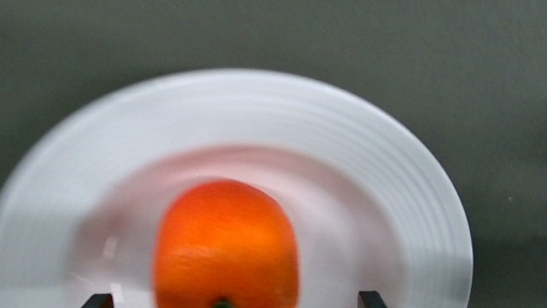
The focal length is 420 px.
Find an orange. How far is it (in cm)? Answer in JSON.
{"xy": [225, 255], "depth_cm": 14.9}
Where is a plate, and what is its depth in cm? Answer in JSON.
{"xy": [373, 206], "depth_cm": 18.6}
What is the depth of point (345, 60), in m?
0.186
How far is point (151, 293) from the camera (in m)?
0.213
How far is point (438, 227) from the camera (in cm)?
18.7
